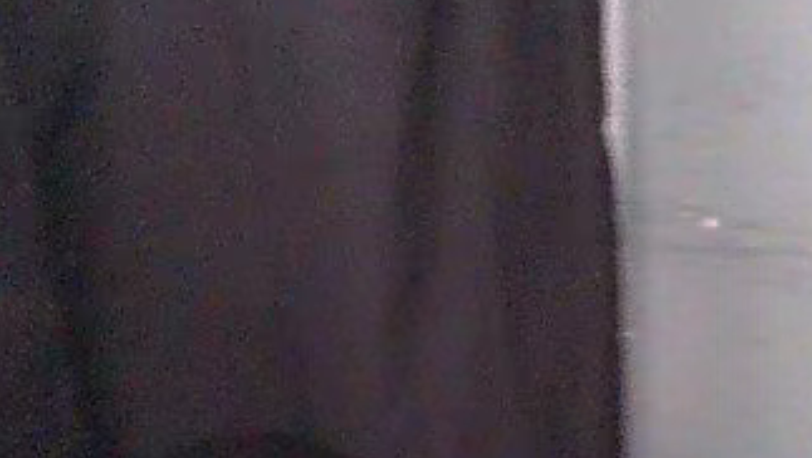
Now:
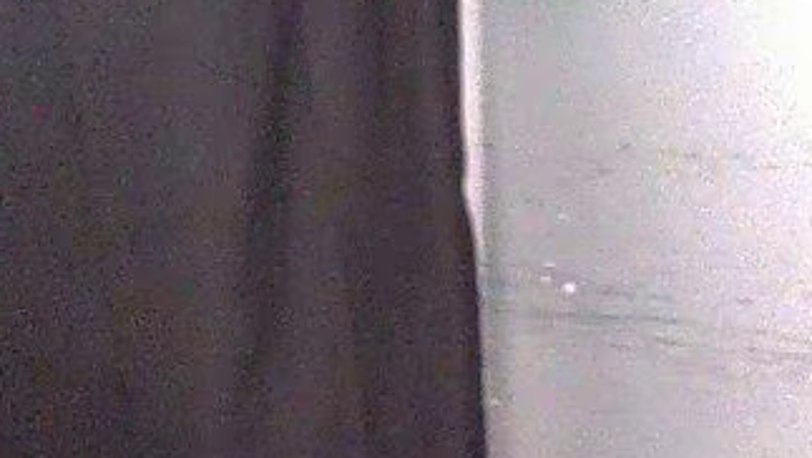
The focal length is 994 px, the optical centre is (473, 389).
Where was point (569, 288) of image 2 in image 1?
[708, 222]
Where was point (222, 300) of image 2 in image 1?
[377, 236]
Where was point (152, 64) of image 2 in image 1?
[314, 12]
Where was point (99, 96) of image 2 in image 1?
[267, 45]
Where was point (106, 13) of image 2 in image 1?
out of view
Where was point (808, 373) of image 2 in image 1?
out of view
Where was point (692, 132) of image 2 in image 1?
out of view
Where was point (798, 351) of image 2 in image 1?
out of view
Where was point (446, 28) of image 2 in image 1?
out of view
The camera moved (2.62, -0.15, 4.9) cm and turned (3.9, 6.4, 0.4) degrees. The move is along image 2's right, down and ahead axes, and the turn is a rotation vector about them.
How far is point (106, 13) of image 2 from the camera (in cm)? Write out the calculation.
In image 1: out of view, so can't triangulate
Estimated depth ≈ 74.8 cm
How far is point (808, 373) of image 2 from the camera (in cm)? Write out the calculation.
In image 1: out of view, so can't triangulate
Estimated depth ≈ 70.9 cm
